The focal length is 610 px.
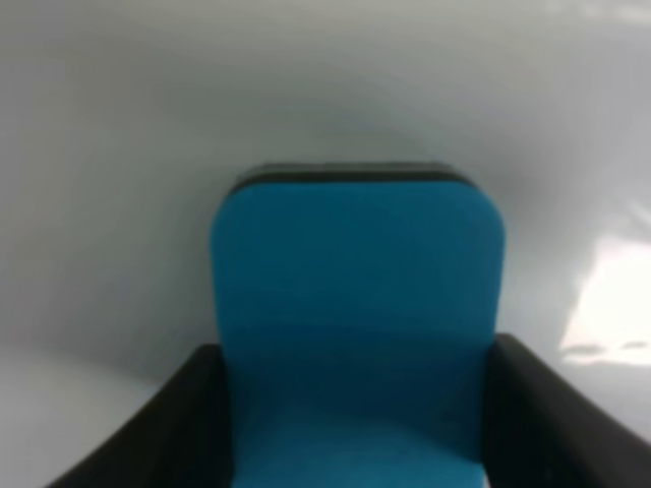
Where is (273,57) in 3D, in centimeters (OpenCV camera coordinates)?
(-1.1, -3.7, 11.9)

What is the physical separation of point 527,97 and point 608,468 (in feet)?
0.24

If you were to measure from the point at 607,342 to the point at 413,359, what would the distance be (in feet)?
0.18

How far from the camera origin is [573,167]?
131mm

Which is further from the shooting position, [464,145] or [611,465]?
[464,145]

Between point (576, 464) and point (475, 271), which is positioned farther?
point (475, 271)

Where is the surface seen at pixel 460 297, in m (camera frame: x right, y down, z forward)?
(0.024, 0.009, 0.116)

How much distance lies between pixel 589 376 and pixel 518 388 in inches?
1.96

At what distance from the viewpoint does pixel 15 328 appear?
13.7 centimetres

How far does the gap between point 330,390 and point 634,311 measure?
82 millimetres

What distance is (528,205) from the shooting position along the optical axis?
5.25 inches

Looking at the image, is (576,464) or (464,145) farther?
(464,145)

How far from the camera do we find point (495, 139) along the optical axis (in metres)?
0.13

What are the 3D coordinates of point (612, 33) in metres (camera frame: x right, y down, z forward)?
(0.056, -0.042, 0.123)

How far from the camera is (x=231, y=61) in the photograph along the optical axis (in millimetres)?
119

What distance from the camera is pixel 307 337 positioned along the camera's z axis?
0.12 meters

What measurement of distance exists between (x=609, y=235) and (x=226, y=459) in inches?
3.67

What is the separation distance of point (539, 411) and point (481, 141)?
0.06 metres

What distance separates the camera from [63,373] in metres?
0.14

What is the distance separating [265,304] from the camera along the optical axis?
0.12m

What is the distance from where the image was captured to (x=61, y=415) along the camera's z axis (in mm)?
145
